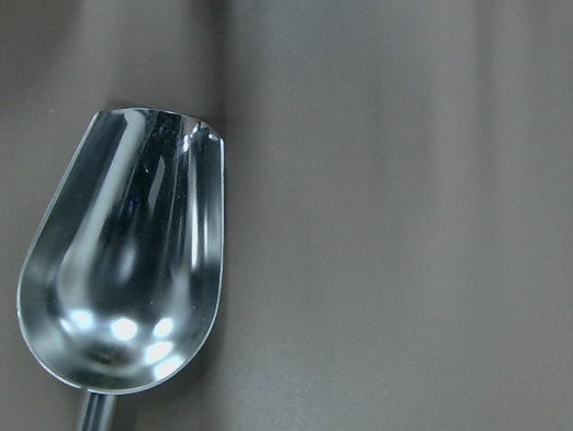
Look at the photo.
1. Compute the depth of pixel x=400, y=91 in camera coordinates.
291 mm
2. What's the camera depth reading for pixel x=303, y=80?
289 mm
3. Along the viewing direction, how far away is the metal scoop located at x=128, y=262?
257 mm
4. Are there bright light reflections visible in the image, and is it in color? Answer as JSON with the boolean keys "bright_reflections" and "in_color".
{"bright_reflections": true, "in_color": true}
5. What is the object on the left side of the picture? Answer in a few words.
A shiny metal scoop.
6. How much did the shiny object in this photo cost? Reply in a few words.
Can't tell from the photo.
